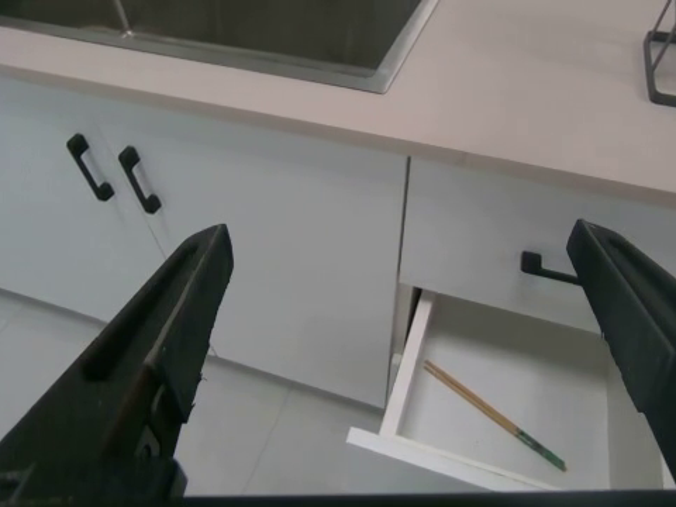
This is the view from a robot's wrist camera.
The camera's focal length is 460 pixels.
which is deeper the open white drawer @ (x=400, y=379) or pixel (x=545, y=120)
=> The open white drawer @ (x=400, y=379)
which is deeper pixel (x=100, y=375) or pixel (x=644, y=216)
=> Pixel (x=644, y=216)
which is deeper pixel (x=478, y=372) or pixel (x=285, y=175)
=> Pixel (x=478, y=372)
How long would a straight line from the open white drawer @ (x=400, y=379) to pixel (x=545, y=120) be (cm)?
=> 33 centimetres
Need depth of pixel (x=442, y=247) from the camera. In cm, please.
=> 52 centimetres
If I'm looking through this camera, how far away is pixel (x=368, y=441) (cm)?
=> 48 centimetres
